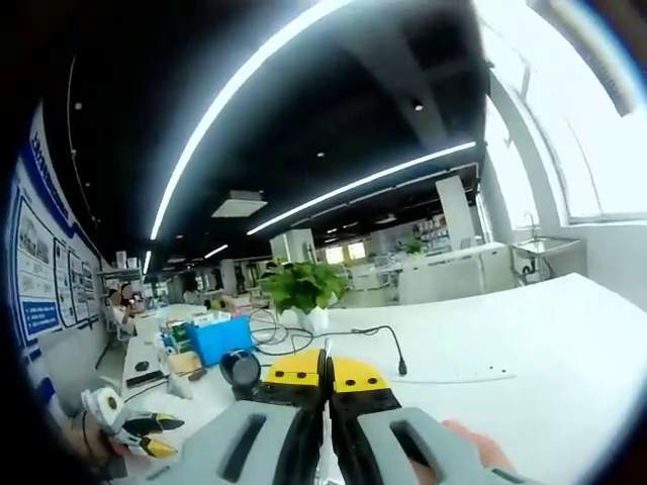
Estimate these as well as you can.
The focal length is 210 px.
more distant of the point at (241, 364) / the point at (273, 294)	point at (273, 294)
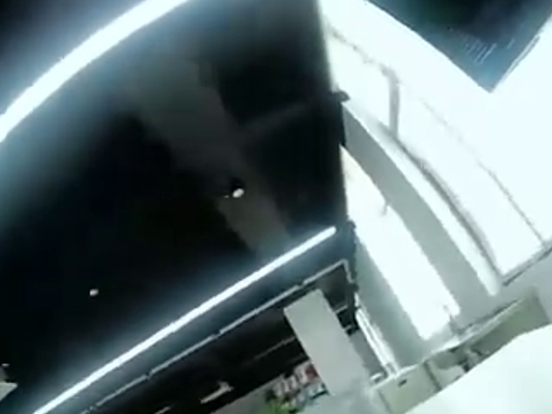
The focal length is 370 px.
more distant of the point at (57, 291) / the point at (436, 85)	point at (57, 291)
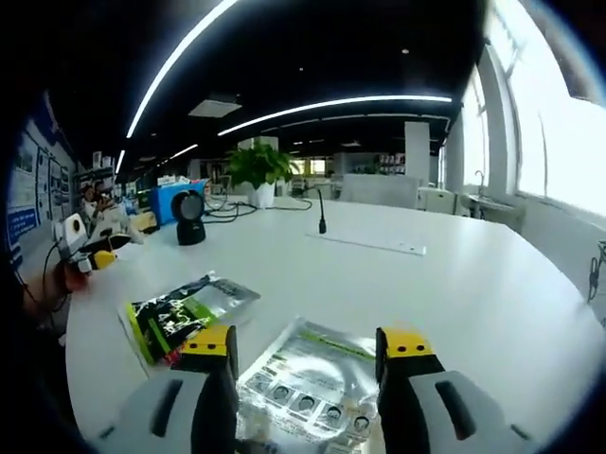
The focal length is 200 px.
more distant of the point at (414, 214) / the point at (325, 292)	point at (414, 214)
